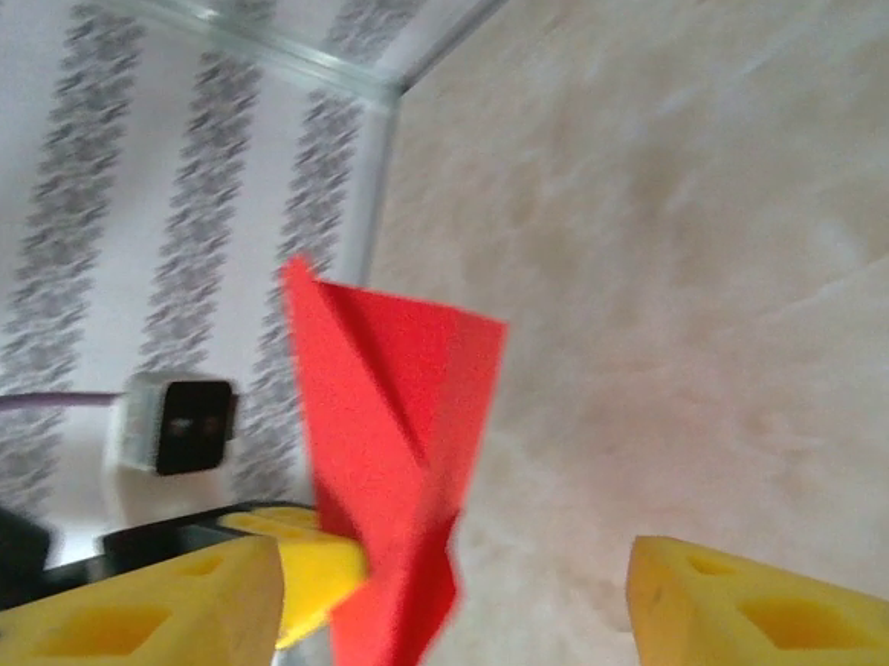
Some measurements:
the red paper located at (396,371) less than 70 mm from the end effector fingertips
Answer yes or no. no
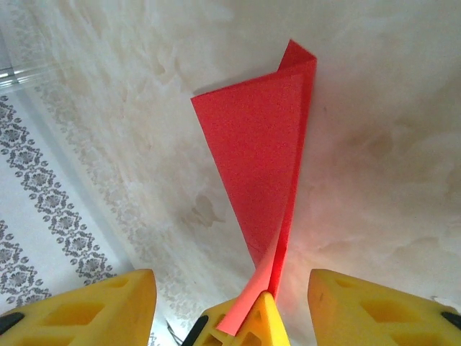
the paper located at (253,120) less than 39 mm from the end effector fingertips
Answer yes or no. no
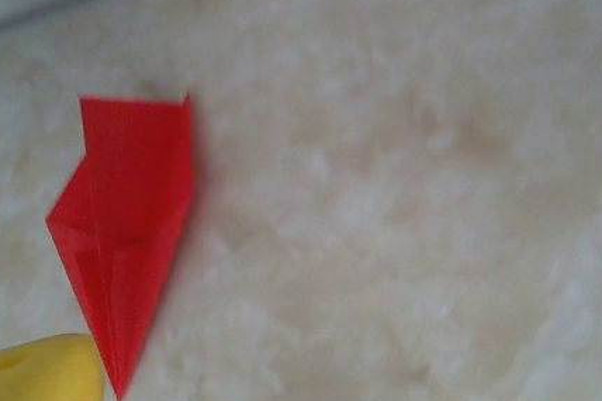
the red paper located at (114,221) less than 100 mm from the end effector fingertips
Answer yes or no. no
